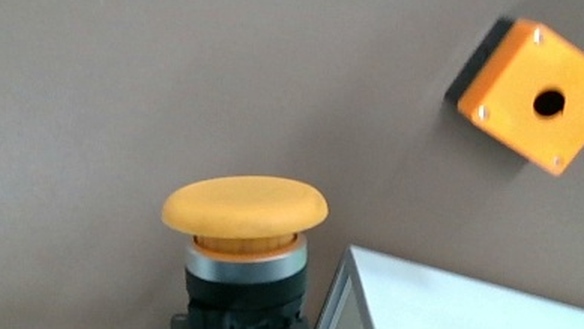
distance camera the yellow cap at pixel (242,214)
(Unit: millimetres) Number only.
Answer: 138
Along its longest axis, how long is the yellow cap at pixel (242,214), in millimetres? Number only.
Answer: 41
